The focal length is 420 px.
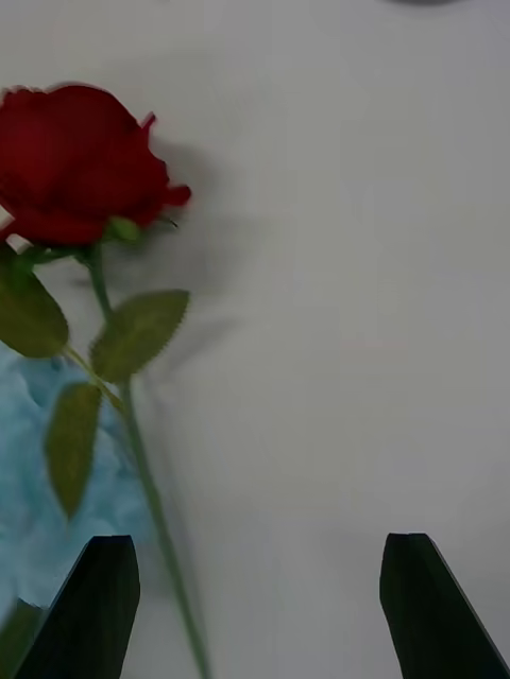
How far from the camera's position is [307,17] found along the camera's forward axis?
19.1cm

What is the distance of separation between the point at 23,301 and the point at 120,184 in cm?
6.4

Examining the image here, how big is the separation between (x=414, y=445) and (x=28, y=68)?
0.286 m

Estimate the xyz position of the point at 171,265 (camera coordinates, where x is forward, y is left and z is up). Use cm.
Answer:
(21.9, 4.1, 3.9)

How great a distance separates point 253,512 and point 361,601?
0.069 meters

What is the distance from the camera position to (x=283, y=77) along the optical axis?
0.196 meters

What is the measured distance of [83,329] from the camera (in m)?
0.235

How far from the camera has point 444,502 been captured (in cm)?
19.5

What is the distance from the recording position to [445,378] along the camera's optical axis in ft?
0.625

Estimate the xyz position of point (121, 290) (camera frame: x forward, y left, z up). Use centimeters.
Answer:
(22.7, 7.0, 2.8)

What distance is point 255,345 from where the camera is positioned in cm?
21.2

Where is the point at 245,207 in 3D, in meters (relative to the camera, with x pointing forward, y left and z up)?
(0.206, 0.002, 0.066)

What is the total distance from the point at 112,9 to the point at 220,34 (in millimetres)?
63

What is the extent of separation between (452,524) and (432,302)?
0.345 feet

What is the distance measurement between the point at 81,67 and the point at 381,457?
256 millimetres

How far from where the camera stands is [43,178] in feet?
0.523

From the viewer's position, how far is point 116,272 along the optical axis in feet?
0.745

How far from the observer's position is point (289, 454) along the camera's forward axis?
0.696ft
